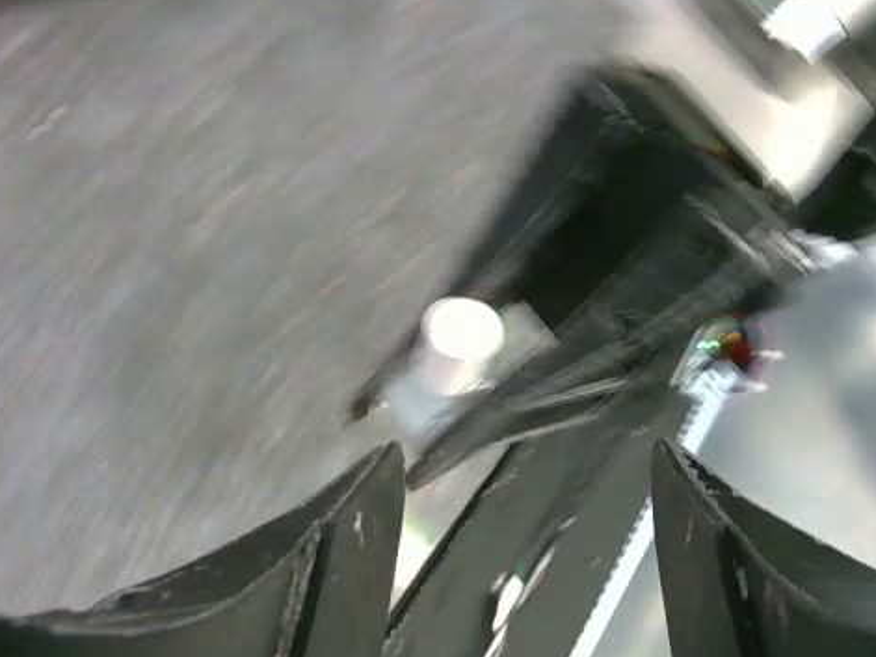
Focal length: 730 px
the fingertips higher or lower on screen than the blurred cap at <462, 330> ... lower
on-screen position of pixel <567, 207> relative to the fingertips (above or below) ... above
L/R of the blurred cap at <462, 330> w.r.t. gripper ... left
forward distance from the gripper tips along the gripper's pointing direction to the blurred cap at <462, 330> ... 1.3 inches
